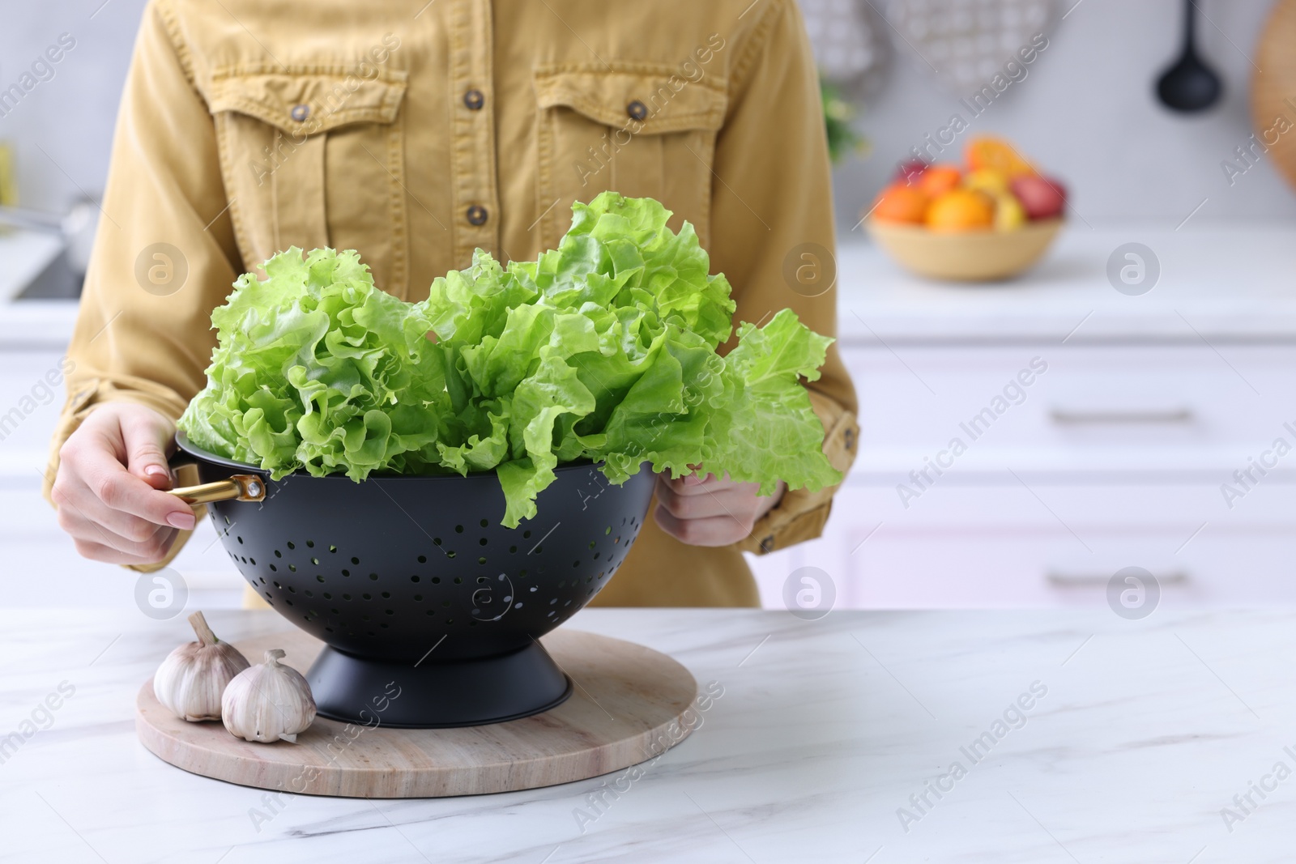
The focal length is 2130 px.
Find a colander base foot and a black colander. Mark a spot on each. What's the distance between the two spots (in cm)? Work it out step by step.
Colander base foot: pixel (436, 689), depth ≈ 104.3 cm
Black colander: pixel (423, 580), depth ≈ 99.3 cm
Difference across the image ≈ 5.7 cm
Depth difference = 104.3 − 99.3 = 5.0 cm
Distance = √(difference across the image² + depth difference²) = √(5.7² + 5.0²) = 7.6 cm
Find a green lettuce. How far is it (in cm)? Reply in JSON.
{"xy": [516, 368], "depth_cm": 97.2}
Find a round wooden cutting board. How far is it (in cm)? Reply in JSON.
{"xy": [450, 758], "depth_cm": 99.9}
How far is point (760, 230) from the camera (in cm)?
135.9
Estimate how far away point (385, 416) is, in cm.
94.9
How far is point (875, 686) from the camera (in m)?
1.13
